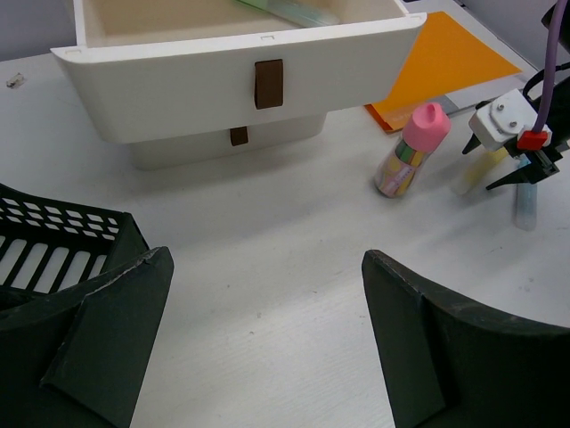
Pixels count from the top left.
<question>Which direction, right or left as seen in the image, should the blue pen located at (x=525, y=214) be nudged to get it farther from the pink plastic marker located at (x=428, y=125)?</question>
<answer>Right.</answer>
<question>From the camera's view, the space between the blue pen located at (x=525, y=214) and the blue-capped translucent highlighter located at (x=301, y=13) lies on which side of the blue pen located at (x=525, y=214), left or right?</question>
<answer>Left.</answer>
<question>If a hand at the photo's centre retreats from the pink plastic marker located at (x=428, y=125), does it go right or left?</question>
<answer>Left.</answer>
